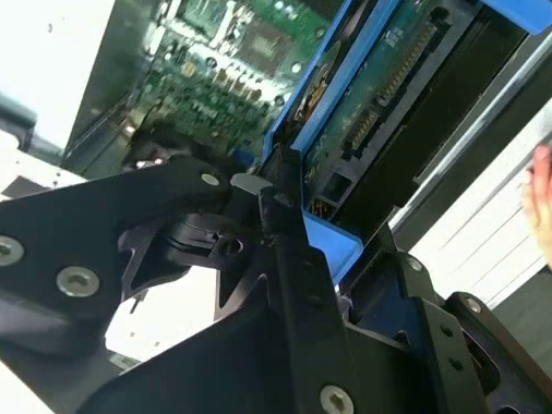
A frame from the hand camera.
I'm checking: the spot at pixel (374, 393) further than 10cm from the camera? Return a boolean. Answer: false
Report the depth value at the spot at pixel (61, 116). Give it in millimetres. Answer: 305mm
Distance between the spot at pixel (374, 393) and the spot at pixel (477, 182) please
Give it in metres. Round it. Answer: 0.47m
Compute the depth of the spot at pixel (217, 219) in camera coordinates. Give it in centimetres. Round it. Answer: 11cm
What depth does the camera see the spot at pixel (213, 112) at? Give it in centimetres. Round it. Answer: 44cm
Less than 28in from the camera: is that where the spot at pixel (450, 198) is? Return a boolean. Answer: true
